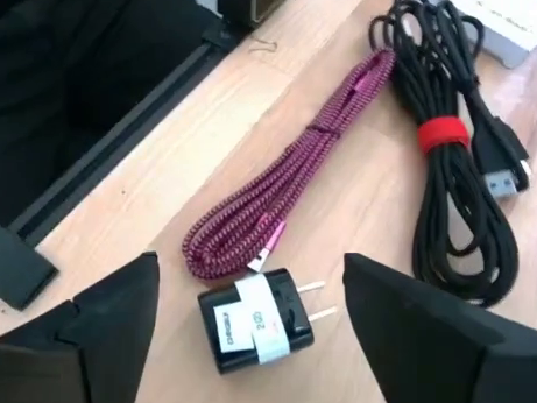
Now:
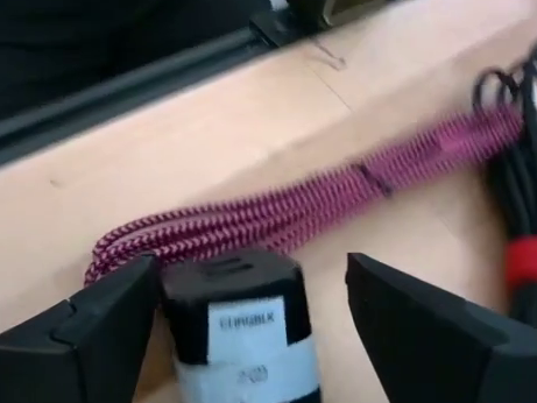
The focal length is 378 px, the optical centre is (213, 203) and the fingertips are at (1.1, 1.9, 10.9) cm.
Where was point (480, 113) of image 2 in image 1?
[375, 52]
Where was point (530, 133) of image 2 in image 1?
[410, 54]
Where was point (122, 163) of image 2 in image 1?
[160, 164]
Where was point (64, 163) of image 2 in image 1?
[125, 177]
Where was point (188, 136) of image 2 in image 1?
[195, 133]
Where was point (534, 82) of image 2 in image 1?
[402, 18]
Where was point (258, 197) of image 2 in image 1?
[261, 174]
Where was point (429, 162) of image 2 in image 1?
[353, 103]
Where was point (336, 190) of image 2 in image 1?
[305, 150]
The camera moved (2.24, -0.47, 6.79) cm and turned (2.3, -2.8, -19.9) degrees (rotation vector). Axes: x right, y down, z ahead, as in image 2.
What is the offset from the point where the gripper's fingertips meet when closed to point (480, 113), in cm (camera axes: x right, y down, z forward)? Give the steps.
Same point in image 1: (375, 52)
Lens distortion: small
With the camera's turn undone = (375, 52) rotated by (-2.3, 2.8, 19.9) degrees = (435, 133)
Shift in x = 435 - 480 = -45 px
Pixels from centre = 435 - 213 = 222 px
Depth = (focal length * move right - pixels from centre * move ahead) / shift = (378 * 2.24 - 222 * 6.79) / (-45) = (846.72 - 1507.38) / (-45) = -660.66 / (-45) = 14.7 cm
Right of the camera ≈ 10.5 cm
Down from the camera ≈ -3.6 cm
Offset = (right, down, depth) - fingertips = (10.5, -3.6, 14.7) - (1.1, 1.9, 10.9) = (9.4, -5.5, 3.8) cm
Between the fingers? no
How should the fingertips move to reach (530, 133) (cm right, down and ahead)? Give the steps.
Same point in image 1: (410, 54)
Lens distortion: small
With the camera's turn undone = (410, 54) rotated by (-2.3, 2.8, 19.9) degrees = (469, 147)
Shift in x = 469 - 530 = -61 px
Pixels from centre = 469 - 213 = 256 px
Depth = (focal length * move right - pixels from centre * move ahead) / shift = (378 * 2.24 - 256 * 6.79) / (-61) = (846.72 - 1738.24) / (-61) = -891.52 / (-61) = 14.6 cm
Right of the camera ≈ 12.4 cm
Down from the camera ≈ -2.8 cm
Offset = (right, down, depth) - fingertips = (12.4, -2.8, 14.6) - (1.1, 1.9, 10.9) = (11.3, -4.7, 3.7) cm
Between the fingers? no
